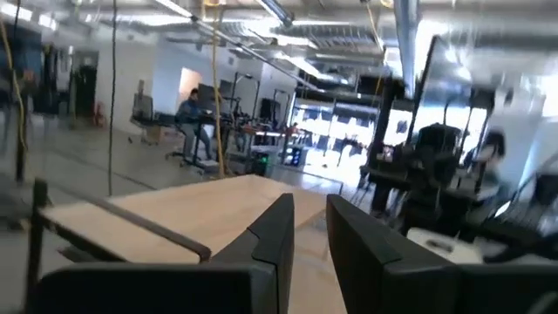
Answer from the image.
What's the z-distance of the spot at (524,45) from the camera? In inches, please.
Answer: 99.7
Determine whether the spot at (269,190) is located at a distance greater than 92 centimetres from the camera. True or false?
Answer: false
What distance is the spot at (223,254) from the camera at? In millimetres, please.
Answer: 64
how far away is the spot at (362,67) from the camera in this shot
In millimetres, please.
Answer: 3757
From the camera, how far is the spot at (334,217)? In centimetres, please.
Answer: 8.7
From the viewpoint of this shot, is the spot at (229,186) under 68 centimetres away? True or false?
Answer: true
